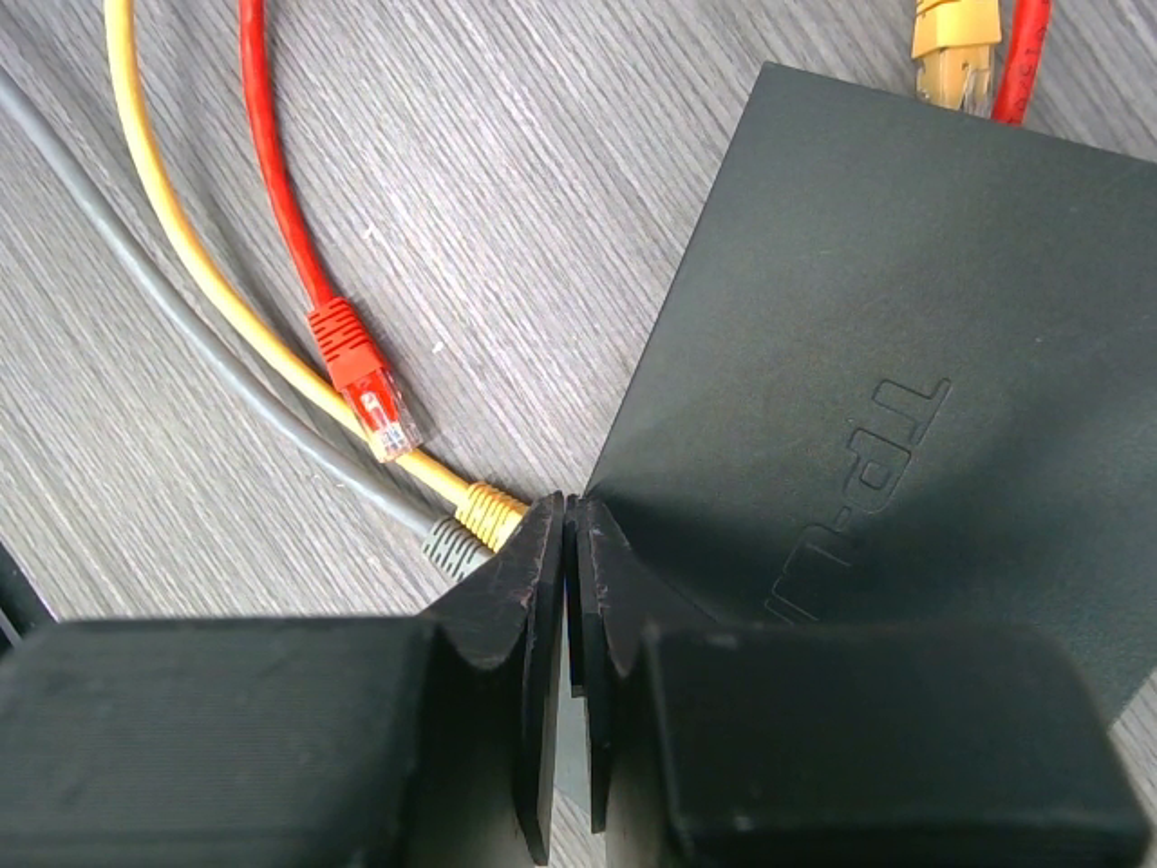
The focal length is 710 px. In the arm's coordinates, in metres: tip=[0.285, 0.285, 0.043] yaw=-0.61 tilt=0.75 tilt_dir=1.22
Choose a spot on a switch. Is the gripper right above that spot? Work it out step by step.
Switch: pixel (868, 342)
Going straight down, the gripper lands at: (597, 486)
Gap right in the picture ≈ 0.056 m
Gap up in the picture ≈ 0.038 m
Picture right, in the arm's axes = (cos(yaw), sin(yaw)) = (cos(-0.61), sin(-0.61)) = (0.820, -0.573)
Picture up, in the arm's axes = (-sin(yaw), cos(yaw)) = (0.573, 0.820)
Move = gap right × picture right + gap up × picture up = 0.056 × (0.820, -0.573) + 0.038 × (0.573, 0.820) = (0.068, -0.001) m
New position = tip + move = (0.285, 0.285) + (0.068, -0.001) = (0.353, 0.284) m
Distance to move = √(0.068² + (-0.001)²) = 0.068 m
Lined up (within 0.02 m)? 0.068 ≥ 0.02, so no
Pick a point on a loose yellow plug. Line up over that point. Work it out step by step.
Loose yellow plug: pixel (485, 514)
Going straight down, the gripper lands at: (597, 486)
Gap right in the picture ≈ -0.026 m
Gap up in the picture ≈ -0.006 m
Picture right, in the arm's axes = (cos(yaw), sin(yaw)) = (cos(-0.61), sin(-0.61)) = (0.820, -0.573)
Picture up, in the arm's axes = (-sin(yaw), cos(yaw)) = (0.573, 0.820)
Move = gap right × picture right + gap up × picture up = -0.026 × (0.820, -0.573) + (-0.006) × (0.573, 0.820) = (-0.025, 0.010) m
New position = tip + move = (0.285, 0.285) + (-0.025, 0.010) = (0.260, 0.295) m
Distance to move = √((-0.025)² + 0.010²) = 0.027 m
Lined up before moving (within 0.02 m)? 0.027 ≥ 0.02, so no
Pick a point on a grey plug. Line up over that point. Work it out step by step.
Grey plug: pixel (449, 543)
Going straight down, the gripper lands at: (597, 486)
Gap right in the picture ≈ -0.038 m
Gap up in the picture ≈ -0.016 m
Picture right, in the arm's axes = (cos(yaw), sin(yaw)) = (cos(-0.61), sin(-0.61)) = (0.820, -0.573)
Picture up, in the arm's axes = (-sin(yaw), cos(yaw)) = (0.573, 0.820)
Move = gap right × picture right + gap up × picture up = -0.038 × (0.820, -0.573) + (-0.016) × (0.573, 0.820) = (-0.040, 0.009) m
New position = tip + move = (0.285, 0.285) + (-0.040, 0.009) = (0.245, 0.294) m
Distance to move = √((-0.040)² + 0.009²) = 0.041 m
Lined up before moving (within 0.02 m)? 0.041 ≥ 0.02, so no
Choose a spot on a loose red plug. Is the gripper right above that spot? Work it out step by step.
Loose red plug: pixel (371, 398)
Going straight down, the gripper lands at: (597, 486)
Gap right in the picture ≈ -0.057 m
Gap up in the picture ≈ 0.022 m
Picture right, in the arm's axes = (cos(yaw), sin(yaw)) = (cos(-0.61), sin(-0.61)) = (0.820, -0.573)
Picture up, in the arm's axes = (-sin(yaw), cos(yaw)) = (0.573, 0.820)
Move = gap right × picture right + gap up × picture up = -0.057 × (0.820, -0.573) + 0.022 × (0.573, 0.820) = (-0.034, 0.051) m
New position = tip + move = (0.285, 0.285) + (-0.034, 0.051) = (0.251, 0.336) m
Distance to move = √((-0.034)² + 0.051²) = 0.061 m
Lined up (within 0.02 m)? 0.061 ≥ 0.02, so no
